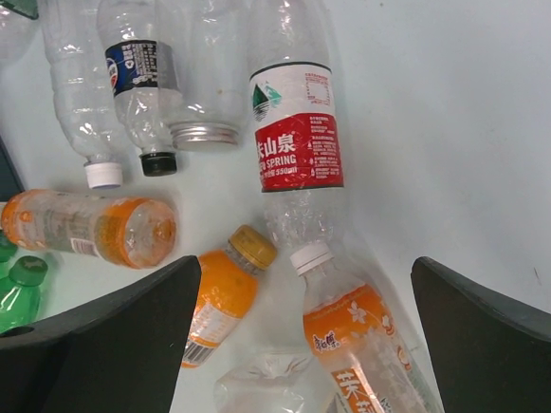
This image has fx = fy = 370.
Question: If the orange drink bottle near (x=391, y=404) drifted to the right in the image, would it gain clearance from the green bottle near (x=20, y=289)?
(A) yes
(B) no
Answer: A

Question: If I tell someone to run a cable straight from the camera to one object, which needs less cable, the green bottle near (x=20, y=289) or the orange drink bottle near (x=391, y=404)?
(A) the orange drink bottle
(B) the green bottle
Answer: A

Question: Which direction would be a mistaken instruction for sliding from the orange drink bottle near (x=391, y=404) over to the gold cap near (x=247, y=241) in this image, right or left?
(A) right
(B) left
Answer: A

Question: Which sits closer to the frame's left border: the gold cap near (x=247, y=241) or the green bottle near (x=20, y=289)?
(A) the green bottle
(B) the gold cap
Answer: A

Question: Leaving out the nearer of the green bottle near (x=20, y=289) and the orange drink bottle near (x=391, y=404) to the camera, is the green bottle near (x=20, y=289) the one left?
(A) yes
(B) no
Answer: A

